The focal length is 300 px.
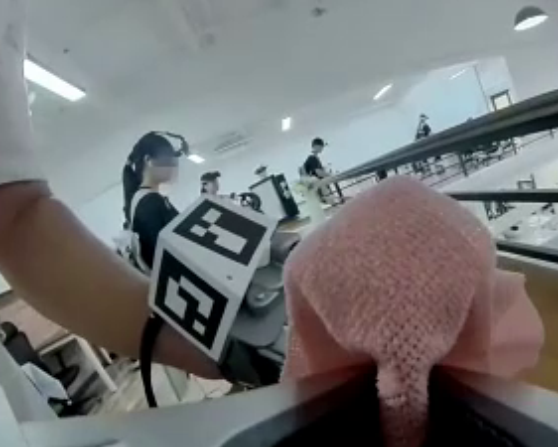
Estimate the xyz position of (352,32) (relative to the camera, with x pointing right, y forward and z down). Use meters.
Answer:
(0.877, 3.967, -2.836)

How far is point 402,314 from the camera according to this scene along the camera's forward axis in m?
0.087

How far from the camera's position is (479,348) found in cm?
8.4

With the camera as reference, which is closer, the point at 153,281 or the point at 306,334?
the point at 306,334

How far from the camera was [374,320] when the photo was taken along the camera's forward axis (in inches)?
3.56

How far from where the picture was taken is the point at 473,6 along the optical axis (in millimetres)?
3630

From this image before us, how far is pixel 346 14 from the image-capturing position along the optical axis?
150.31 inches

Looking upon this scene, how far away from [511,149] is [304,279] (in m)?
6.200

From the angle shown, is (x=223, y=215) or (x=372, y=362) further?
(x=223, y=215)

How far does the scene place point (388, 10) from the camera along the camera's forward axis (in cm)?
376.0

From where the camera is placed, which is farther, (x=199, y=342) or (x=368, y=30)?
(x=368, y=30)

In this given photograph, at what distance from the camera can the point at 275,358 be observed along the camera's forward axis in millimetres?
180

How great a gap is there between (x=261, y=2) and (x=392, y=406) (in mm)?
4481

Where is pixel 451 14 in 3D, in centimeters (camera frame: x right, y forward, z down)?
(249.4, 373.4, -352.3)

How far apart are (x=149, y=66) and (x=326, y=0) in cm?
256.6

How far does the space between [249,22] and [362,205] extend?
4.640 m

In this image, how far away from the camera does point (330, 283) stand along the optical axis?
0.099 meters

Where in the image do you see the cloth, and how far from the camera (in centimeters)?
(402, 297), 8.8 centimeters
